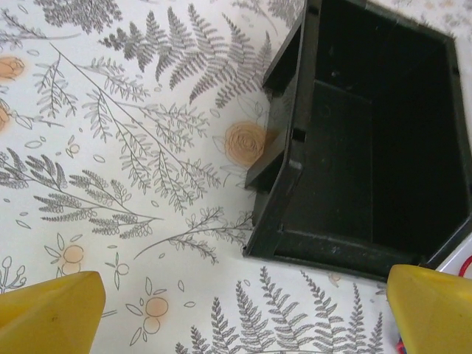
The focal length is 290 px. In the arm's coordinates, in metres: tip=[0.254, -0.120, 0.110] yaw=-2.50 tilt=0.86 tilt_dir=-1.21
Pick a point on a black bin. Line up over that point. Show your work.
Black bin: at (369, 133)
Going straight down, the gripper lands at: (195, 284)
Error right in the image ≈ 0.150 m
Error up in the image ≈ 0.127 m
Image right, in the arm's axes = (cos(yaw), sin(yaw)) = (cos(-2.50), sin(-2.50)) = (-0.801, -0.598)
Image up, in the arm's axes = (-sin(yaw), cos(yaw)) = (0.598, -0.801)
Move = error right × image right + error up × image up = 0.150 × (-0.801, -0.598) + 0.127 × (0.598, -0.801) = (-0.044, -0.191) m
Target = tip + move = (0.254, -0.120) + (-0.044, -0.191) = (0.210, -0.311) m
Length of the move = √((-0.044)² + (-0.191)²) = 0.196 m
Lined up already (within 0.02 m)? 0.196 ≥ 0.02, so no
